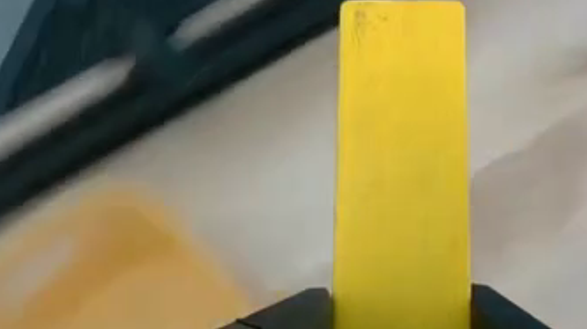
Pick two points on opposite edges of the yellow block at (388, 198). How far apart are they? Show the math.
Real size ≈ 2.2 cm
Edge pixels: (337, 198), (468, 198)
Size in the image = 468 - 337 = 131 px
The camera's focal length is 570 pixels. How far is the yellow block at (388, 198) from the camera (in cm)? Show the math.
Depth = focal length × real size / size in the image = 570 × 2.2 / 131 = 9.6 cm
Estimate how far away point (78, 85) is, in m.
0.25
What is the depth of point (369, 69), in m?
0.10
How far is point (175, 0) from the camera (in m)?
0.59
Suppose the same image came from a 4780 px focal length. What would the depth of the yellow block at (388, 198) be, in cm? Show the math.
Depth = focal length × real size / size in the image = 4780 × 2.2 / 131 = 80.3 cm
